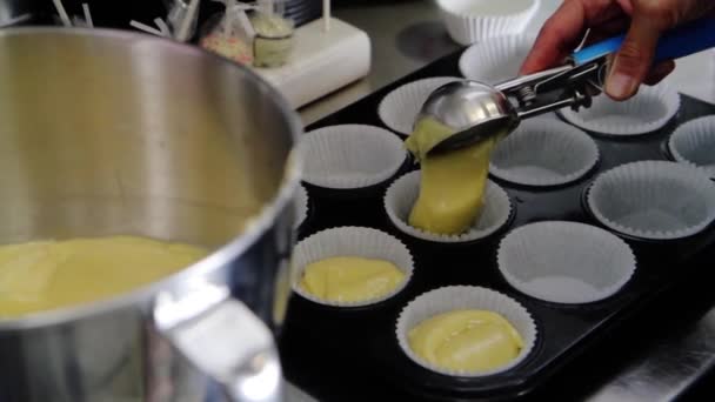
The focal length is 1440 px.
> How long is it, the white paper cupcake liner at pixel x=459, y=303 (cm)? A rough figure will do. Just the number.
7
